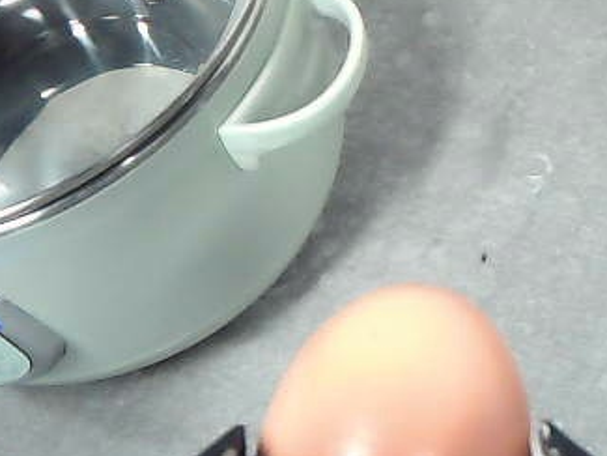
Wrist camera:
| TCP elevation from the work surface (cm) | 21 |
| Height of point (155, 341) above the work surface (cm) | 4 |
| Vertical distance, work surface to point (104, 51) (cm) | 3 |
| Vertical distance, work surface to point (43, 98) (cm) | 3 |
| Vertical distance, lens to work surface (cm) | 34 |
